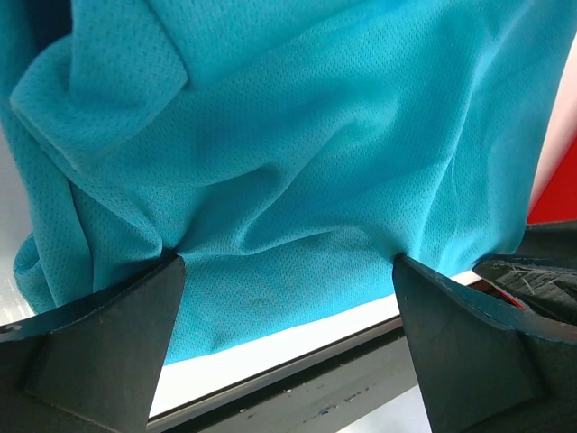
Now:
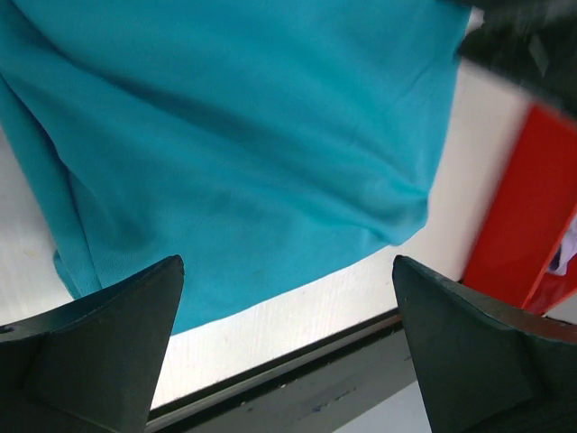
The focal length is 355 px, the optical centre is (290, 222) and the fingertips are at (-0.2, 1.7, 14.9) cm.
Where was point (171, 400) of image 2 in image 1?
[162, 412]
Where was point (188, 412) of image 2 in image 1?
[180, 419]
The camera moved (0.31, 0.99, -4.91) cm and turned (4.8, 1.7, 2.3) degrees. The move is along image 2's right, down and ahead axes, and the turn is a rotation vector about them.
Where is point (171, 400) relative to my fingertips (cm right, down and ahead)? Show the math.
Match in image 1: (162, 412)
Lens distortion: small
Corrected for the turn = (162, 412) rotated by (-4.8, -1.7, -2.3) degrees = (152, 460)
Disparity in y = 460 - 400 = 60 px
Pixels from centre = 460 - 222 = 238 px
Depth = (focal length * move down - pixels from centre * move ahead) / disparity = (355 * 0.99 - 238 * (-4.91)) / 60 = (351.45 - (-1168.58)) / 60 = 1520.03 / 60 = 25.3 cm
Right of the camera ≈ -8.6 cm
Down from the camera ≈ 12.9 cm
Offset = (right, down, depth) - fingertips = (-8.6, 12.9, 25.3) - (-0.2, 1.7, 14.9) = (-8.4, 11.2, 10.4) cm
Between the fingers? no
